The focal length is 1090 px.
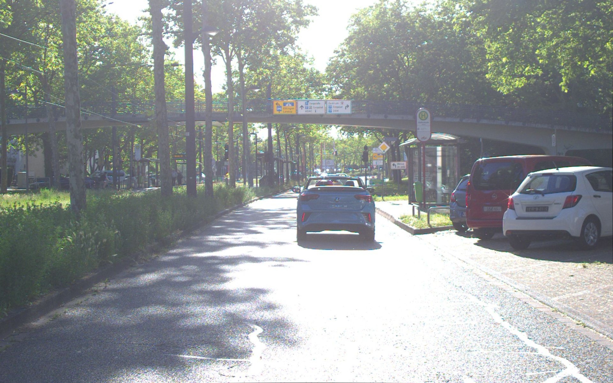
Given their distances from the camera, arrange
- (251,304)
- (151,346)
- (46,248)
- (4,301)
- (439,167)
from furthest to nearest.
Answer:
(439,167) > (251,304) > (46,248) > (4,301) > (151,346)

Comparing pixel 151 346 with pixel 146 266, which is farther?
pixel 146 266

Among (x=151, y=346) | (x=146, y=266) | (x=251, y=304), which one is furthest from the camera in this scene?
(x=146, y=266)

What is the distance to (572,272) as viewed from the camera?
646 inches

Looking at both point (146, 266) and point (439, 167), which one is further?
point (439, 167)

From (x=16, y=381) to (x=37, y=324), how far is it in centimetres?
282

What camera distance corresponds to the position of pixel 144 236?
61.4 feet

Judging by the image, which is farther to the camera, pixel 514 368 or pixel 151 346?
pixel 151 346

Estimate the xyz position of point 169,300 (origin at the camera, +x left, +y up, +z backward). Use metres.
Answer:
(1.60, -1.33, -12.96)

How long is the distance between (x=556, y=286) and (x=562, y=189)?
699 centimetres

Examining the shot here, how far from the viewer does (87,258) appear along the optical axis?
14.0 meters

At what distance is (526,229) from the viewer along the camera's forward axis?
20098mm

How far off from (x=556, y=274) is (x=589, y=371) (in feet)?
25.0

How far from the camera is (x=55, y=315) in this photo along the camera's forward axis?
37.8 ft

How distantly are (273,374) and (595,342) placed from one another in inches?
135

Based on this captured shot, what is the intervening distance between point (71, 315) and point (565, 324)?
516 centimetres

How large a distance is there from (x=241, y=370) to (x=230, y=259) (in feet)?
35.3

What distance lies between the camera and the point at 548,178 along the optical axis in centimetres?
2023

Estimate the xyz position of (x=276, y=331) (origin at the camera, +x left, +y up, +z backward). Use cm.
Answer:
(27, -139, -1067)

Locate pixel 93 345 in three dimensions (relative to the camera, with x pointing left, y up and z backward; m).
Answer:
(1.88, -1.40, -9.74)

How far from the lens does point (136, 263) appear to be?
1711 cm

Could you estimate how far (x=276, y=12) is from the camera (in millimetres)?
54390

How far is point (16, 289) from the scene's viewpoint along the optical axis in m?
11.3
